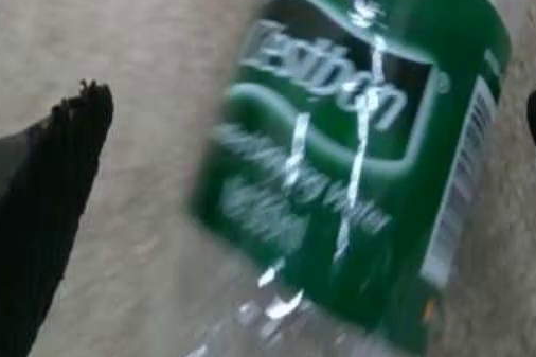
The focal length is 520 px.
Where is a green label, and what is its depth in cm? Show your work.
Pixel: (339, 176)
Endpoints: (231, 85), (477, 166)
Span in pixels = sqrt((477 - 231)^2 + (166 - 85)^2) = 259 px
Physical span ≈ 5.9 cm
Depth = focal length * physical span / span in pixels = 520 * 5.9 / 259 = 11.8 cm
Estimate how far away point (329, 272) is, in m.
0.11
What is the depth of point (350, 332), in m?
0.11
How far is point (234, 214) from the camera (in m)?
0.11
